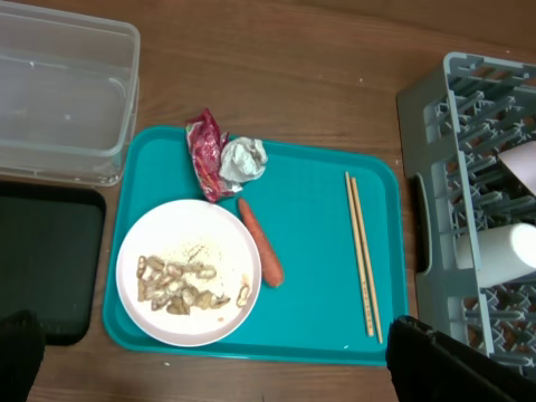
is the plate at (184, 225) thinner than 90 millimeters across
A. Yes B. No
B
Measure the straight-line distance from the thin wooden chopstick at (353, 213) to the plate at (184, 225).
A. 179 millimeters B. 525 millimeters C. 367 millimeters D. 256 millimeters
D
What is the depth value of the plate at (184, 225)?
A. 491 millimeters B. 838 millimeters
A
